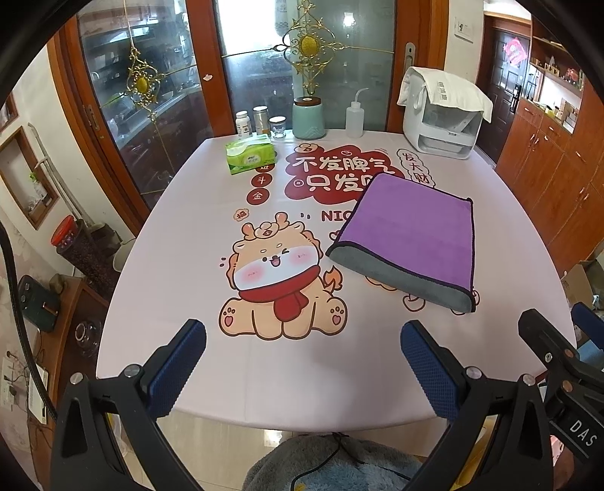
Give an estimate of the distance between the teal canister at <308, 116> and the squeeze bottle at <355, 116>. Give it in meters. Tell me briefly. Straight line: 0.159 metres.
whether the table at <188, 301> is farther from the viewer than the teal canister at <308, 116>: no
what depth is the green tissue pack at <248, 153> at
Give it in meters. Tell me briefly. Looks like 0.575 metres.
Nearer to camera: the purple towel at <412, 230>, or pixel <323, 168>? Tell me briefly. The purple towel at <412, 230>, I think.
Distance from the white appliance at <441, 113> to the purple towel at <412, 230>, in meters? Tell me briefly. Around 0.465 metres.
